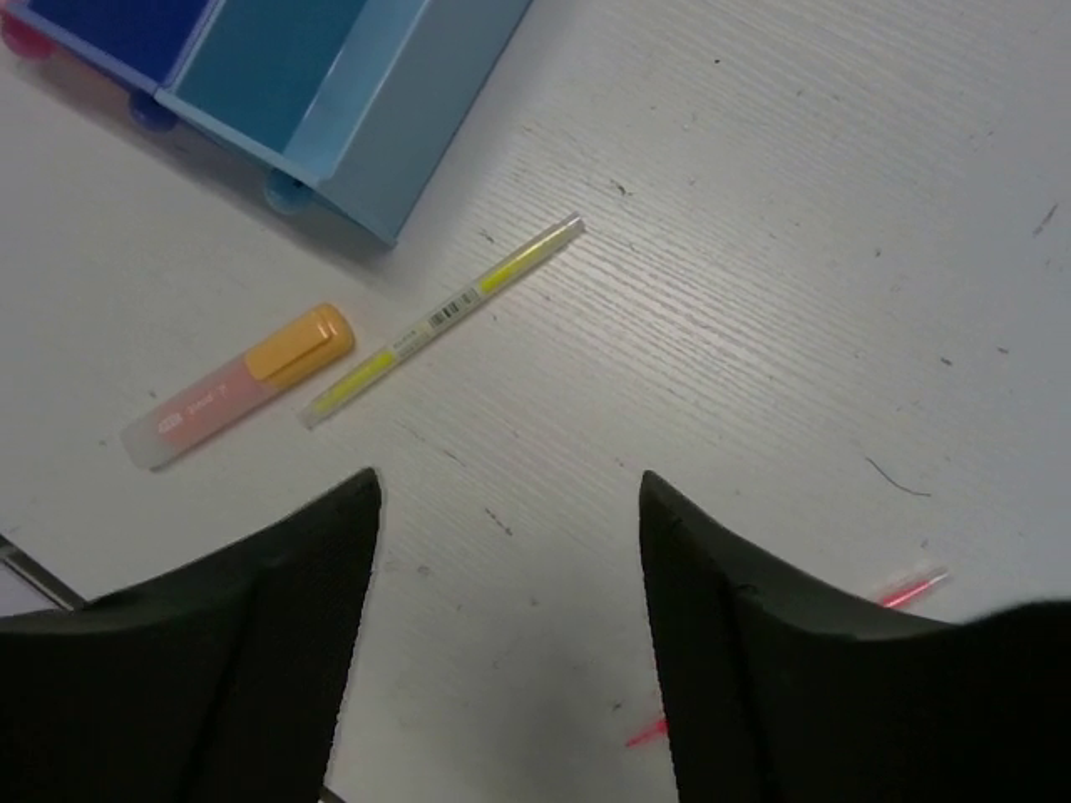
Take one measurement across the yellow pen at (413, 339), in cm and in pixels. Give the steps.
Actual size ≈ 15.5 cm
Edge pixels: (301, 421), (581, 219)
Size in the image = √((581 - 301)² + (421 - 219)²) = 345 px
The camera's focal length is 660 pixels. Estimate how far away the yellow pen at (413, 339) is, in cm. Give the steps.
Depth = focal length · actual size / size in the image = 660 · 15.5 / 345 = 29.7 cm
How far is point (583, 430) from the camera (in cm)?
28.1
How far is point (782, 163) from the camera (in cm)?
27.4
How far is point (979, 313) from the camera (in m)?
0.260
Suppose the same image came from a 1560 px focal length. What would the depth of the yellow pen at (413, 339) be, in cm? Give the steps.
Depth = focal length · actual size / size in the image = 1560 · 15.5 / 345 = 70.1 cm
